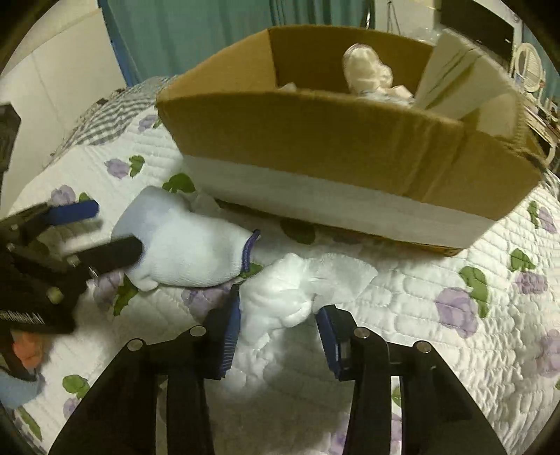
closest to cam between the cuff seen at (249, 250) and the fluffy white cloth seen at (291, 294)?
the fluffy white cloth
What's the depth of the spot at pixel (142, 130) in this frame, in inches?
10.5 in
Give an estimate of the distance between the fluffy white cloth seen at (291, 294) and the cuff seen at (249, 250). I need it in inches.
1.5 in
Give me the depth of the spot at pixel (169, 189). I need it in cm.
21.0 cm
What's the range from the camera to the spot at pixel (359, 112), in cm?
6.2 cm
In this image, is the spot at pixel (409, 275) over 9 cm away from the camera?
yep
